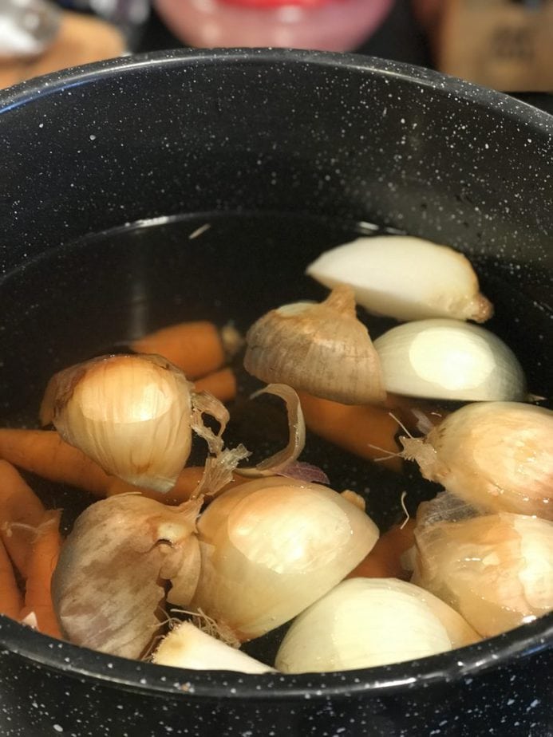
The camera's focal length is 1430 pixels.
Operator: Using depth, how far is the pale onion wedge at (371, 628) from the carrot piece at (43, 573) in centimetres?
Robot: 13.1
Operator: Tell me the distance between the camera and the carrot piece at (43, 573). Answer in centimetres.
Robot: 55.2
Operator: Estimate the camera's range to the pale onion wedge at (371, 628). Answer in centimetres.
Robot: 51.5
